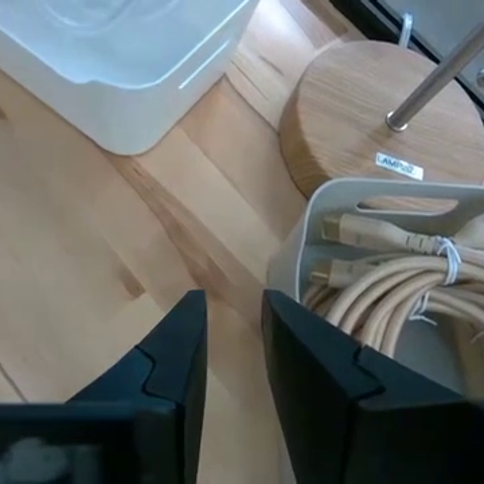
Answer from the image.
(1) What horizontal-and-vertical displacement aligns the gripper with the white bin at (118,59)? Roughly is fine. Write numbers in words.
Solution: seventy-one millimetres left, sixty-eight millimetres up
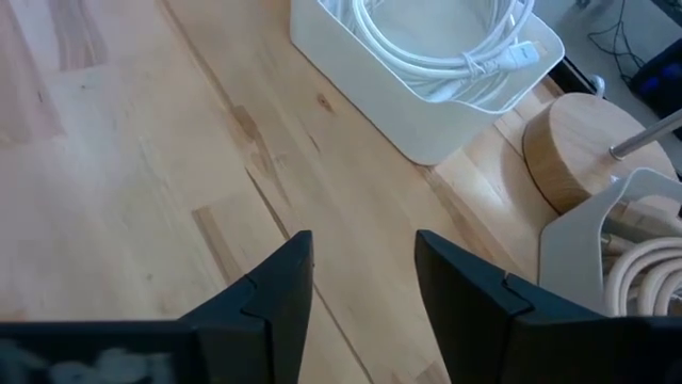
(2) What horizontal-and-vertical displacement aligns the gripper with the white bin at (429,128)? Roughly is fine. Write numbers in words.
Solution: fifty-two millimetres right, twelve millimetres up
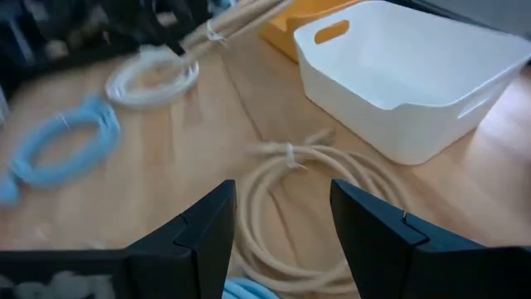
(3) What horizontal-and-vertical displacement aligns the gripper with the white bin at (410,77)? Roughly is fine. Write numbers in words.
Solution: one hundred seventy-five millimetres right, twenty-one millimetres up
